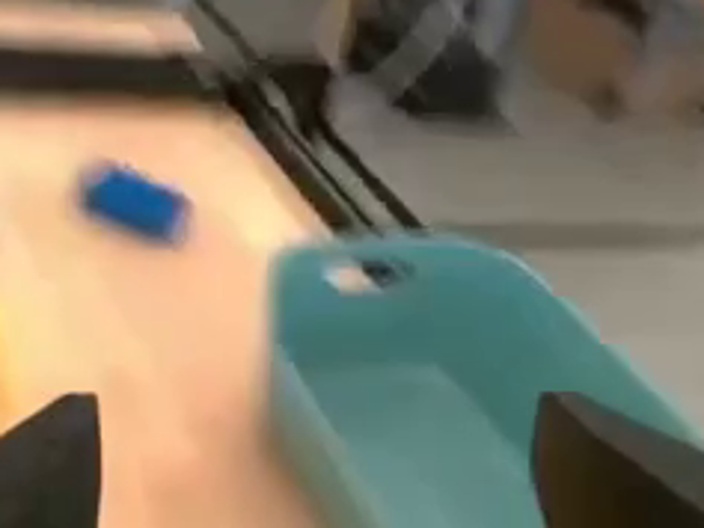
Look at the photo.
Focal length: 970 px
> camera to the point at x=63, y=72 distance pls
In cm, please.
69.5 cm
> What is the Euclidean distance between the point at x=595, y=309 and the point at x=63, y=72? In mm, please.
1931 mm
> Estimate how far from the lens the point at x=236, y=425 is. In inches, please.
17.7 in
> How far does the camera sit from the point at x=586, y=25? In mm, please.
3754 mm
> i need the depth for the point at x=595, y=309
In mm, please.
2435 mm
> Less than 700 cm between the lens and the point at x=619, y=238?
yes
